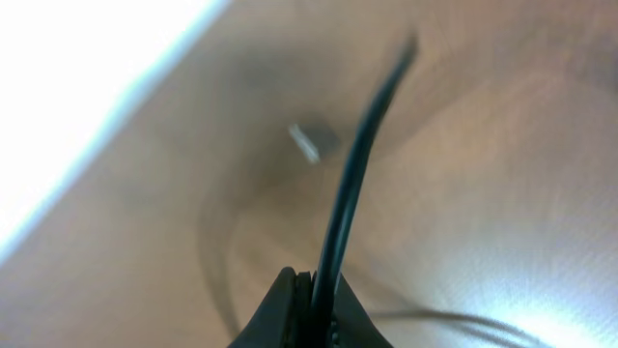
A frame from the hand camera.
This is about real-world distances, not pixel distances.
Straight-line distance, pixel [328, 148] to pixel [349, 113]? Straight line: 3.4 centimeters.
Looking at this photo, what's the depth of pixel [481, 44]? The depth is 24.0 centimeters.
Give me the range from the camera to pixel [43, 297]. Somewhere near 33.0 centimeters.
